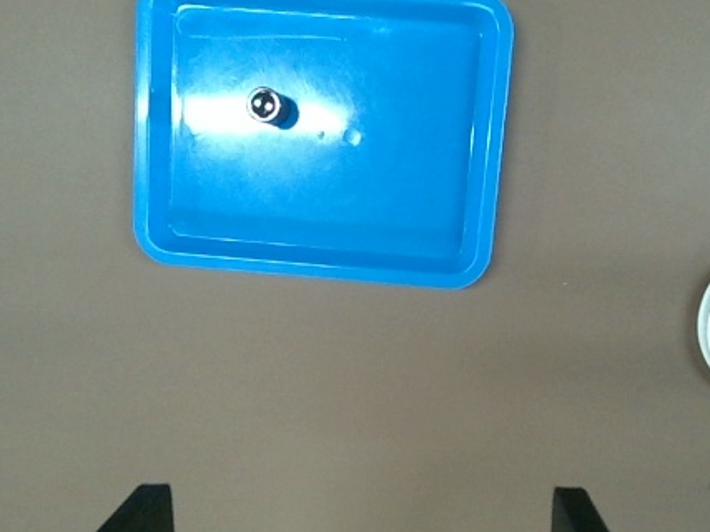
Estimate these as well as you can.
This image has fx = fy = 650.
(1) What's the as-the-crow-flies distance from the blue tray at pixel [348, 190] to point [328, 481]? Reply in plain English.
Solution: Point [328, 481] lies at a distance from the blue tray at pixel [348, 190] of about 29.6 cm.
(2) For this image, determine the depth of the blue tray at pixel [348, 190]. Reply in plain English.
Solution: The depth at the blue tray at pixel [348, 190] is 61.5 cm.
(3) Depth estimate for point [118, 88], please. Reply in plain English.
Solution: Relative to the camera, point [118, 88] sits at a depth of 62.3 cm.
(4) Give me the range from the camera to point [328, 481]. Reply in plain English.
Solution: The range from the camera to point [328, 481] is 65.9 cm.
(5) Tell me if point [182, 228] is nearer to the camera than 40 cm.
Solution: No.
